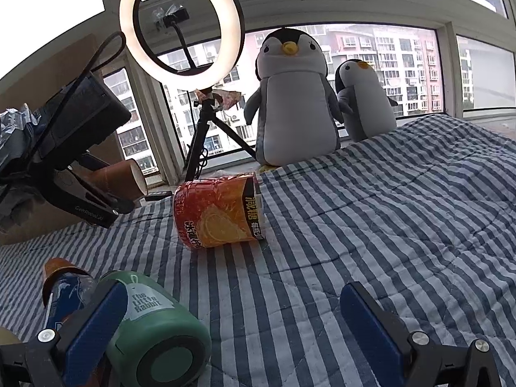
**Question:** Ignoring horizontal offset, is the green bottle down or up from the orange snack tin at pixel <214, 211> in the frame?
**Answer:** down

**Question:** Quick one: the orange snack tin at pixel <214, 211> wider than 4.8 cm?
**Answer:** yes

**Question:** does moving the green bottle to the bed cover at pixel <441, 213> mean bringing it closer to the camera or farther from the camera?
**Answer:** farther

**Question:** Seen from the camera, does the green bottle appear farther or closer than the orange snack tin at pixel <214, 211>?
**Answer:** closer

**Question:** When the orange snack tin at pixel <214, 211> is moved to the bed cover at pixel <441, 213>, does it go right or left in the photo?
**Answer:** right

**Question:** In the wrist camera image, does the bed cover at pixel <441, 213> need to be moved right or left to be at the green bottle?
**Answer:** left

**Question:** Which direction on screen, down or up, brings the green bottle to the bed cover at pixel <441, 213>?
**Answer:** up

